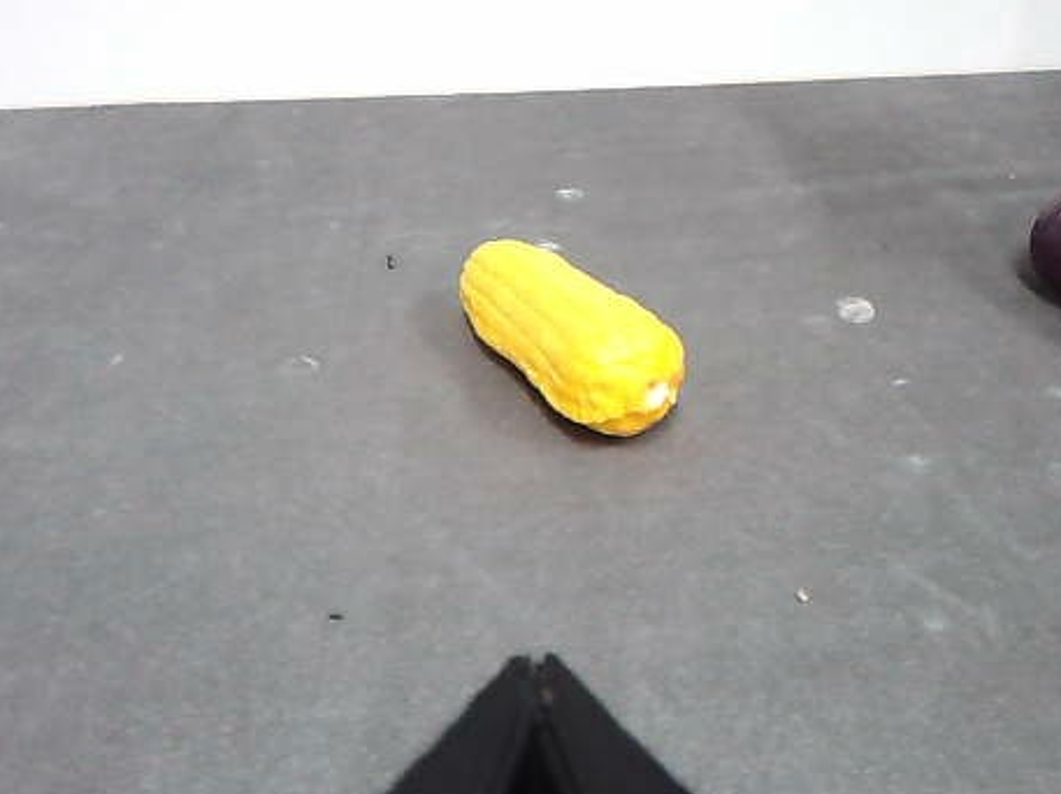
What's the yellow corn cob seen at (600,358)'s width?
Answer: 4.6 cm
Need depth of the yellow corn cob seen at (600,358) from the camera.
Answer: 34.9 cm
